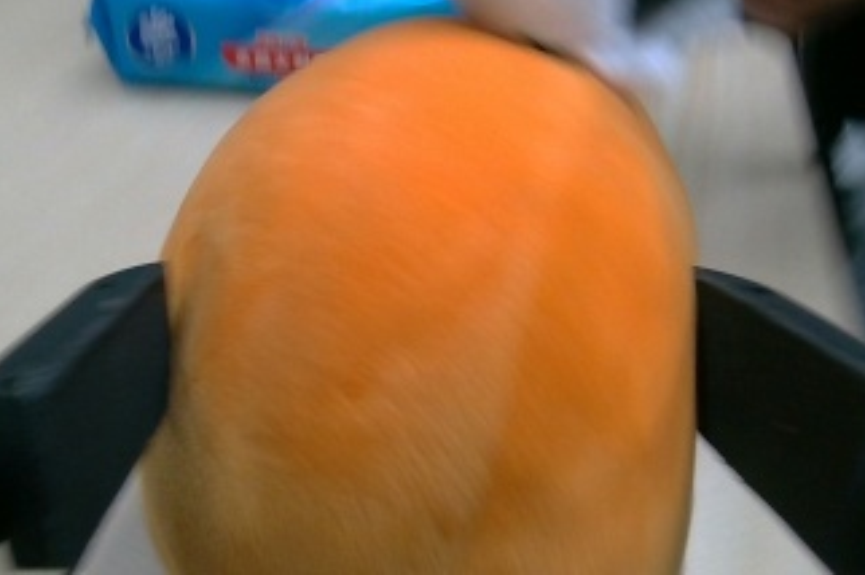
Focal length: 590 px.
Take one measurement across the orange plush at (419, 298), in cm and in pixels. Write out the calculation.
Physical size ≈ 7.7 cm
Endpoints: (170, 298), (691, 298)
Size in pixels = 691 - 170 = 521 px
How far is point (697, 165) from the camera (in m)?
0.269
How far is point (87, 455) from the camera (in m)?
0.066
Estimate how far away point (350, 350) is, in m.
0.071
